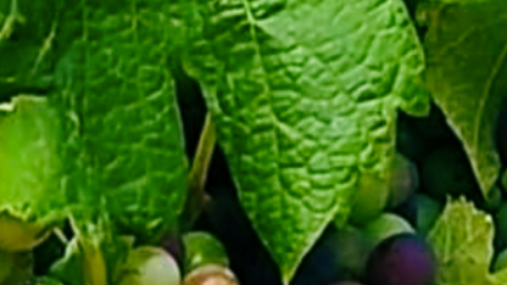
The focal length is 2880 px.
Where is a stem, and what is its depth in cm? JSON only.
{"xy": [199, 173], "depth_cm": 49.2}
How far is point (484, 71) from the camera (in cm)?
52.3
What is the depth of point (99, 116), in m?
0.451
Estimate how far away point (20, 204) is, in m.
0.430
